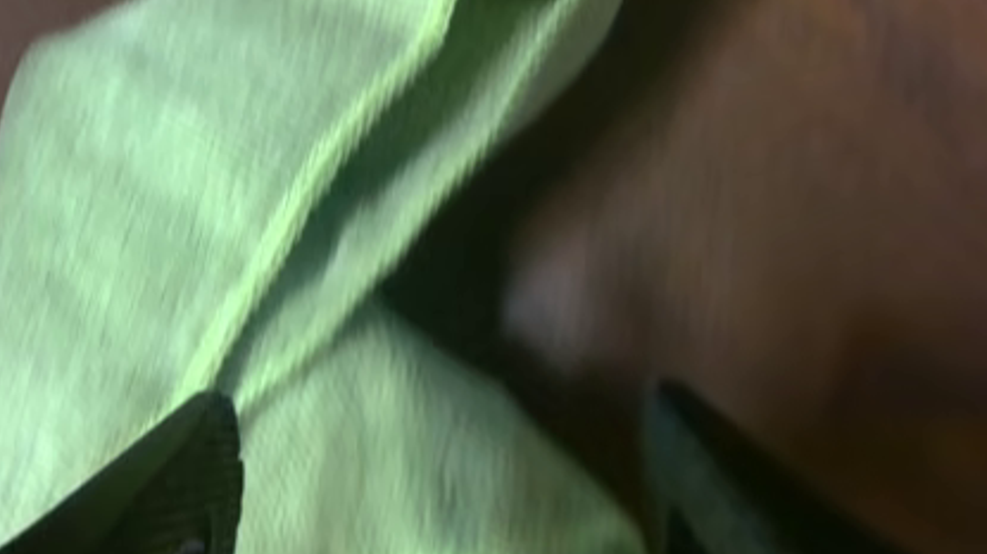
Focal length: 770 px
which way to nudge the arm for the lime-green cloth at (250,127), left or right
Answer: left
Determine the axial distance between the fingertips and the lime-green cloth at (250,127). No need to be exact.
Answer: 5 cm
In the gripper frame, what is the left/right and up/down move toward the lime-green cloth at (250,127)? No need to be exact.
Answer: left 3 cm, then up 2 cm
